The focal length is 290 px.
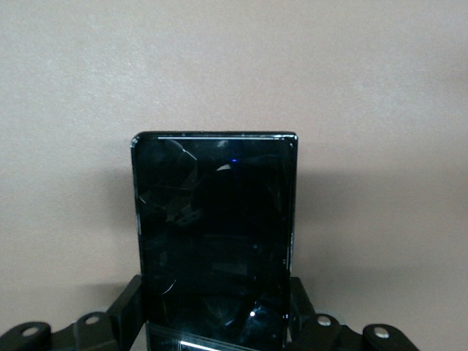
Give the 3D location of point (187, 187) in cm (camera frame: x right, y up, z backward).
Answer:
(-2.0, -0.5, -12.0)

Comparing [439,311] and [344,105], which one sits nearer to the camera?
[344,105]

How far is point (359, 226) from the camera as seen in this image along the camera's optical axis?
17.4 centimetres

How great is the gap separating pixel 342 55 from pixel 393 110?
1.75 inches

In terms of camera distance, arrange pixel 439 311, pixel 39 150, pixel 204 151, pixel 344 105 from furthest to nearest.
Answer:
1. pixel 439 311
2. pixel 344 105
3. pixel 39 150
4. pixel 204 151

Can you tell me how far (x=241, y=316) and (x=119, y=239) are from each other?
7.5cm

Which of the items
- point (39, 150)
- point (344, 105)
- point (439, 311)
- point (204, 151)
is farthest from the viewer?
point (439, 311)

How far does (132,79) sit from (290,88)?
8.3 centimetres

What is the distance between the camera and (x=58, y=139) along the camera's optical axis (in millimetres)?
143

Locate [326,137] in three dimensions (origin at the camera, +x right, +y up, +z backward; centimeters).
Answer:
(5.3, 2.2, -16.3)

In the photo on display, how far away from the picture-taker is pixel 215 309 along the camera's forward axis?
0.130 meters

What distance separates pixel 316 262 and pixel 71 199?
0.141m

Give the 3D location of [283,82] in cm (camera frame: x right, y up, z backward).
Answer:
(2.7, 5.0, -15.6)

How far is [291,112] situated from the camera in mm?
159

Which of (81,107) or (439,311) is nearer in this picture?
(81,107)

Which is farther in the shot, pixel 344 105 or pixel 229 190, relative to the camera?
pixel 344 105

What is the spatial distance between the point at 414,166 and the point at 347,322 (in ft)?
0.346

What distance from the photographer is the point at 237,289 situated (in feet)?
0.418

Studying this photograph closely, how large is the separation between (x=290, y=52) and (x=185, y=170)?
0.293ft

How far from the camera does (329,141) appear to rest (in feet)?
0.538

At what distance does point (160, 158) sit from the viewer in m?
0.119

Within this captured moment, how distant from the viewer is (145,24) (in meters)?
0.143

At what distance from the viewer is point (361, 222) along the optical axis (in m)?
0.174
